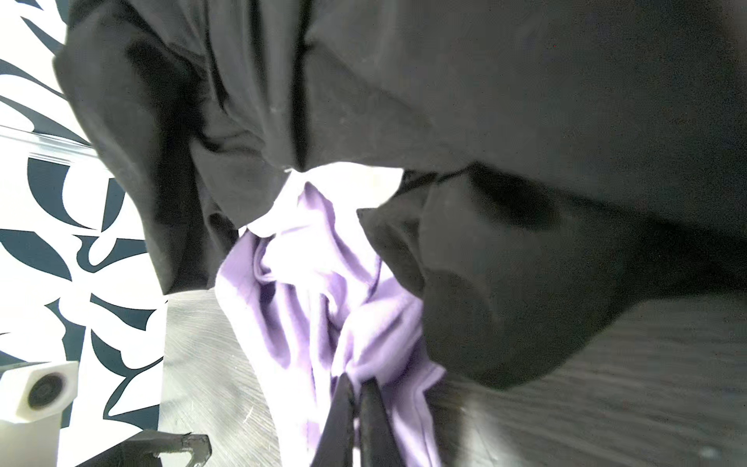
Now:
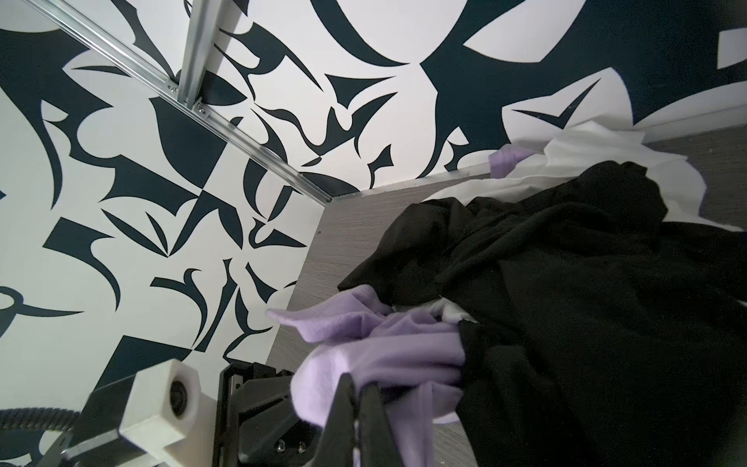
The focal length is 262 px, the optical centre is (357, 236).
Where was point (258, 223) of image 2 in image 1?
[86, 239]
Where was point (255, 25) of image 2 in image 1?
out of view
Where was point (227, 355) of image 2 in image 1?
[109, 413]
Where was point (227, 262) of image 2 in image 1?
[53, 305]
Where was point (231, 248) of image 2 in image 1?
[53, 284]
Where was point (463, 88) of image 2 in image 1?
out of view
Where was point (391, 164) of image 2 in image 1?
hidden
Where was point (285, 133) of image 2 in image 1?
[32, 99]
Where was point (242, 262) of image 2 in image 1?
[81, 297]
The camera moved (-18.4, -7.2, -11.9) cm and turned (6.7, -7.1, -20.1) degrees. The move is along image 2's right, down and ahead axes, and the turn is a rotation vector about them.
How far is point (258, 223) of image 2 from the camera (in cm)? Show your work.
In image 1: (86, 239)
Lens distortion: small
Without the rotation = (86, 239) rotated by (-6.7, 7.1, 20.1) degrees = (156, 190)
Shift in x = 156 - 258 = -102 px
Pixels from centre = 156 - 357 = -201 px
Depth = (focal length * move right - pixels from centre * move ahead) / shift = (262 * (-18.4) - (-201) * (-11.9)) / (-102) = (-4820.8 - 2391.9) / (-102) = -7212.7 / (-102) = 70.7 cm
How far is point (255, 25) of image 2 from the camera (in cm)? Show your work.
In image 1: out of view, so can't triangulate
Depth ≈ 37.4 cm
